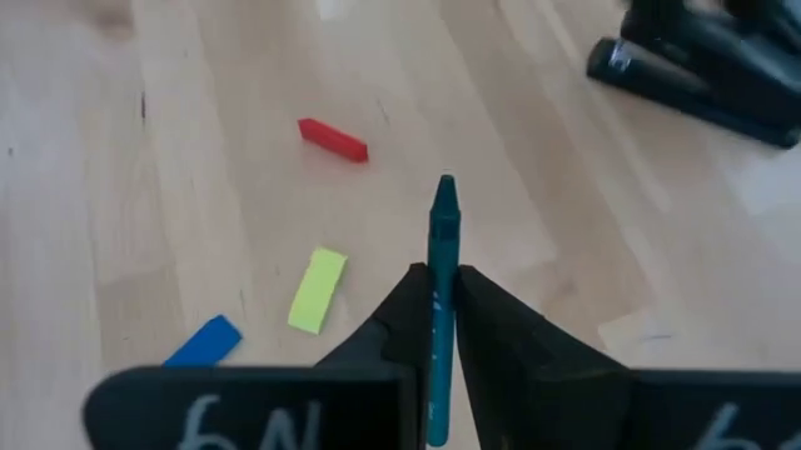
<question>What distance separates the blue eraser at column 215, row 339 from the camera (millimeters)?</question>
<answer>approximately 233 millimeters</answer>
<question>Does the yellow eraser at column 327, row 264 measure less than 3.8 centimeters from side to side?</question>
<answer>yes</answer>
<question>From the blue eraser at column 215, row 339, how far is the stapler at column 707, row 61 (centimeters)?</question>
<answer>approximately 35.9 centimeters</answer>
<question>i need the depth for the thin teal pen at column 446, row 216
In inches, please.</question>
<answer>approximately 4.0 inches</answer>
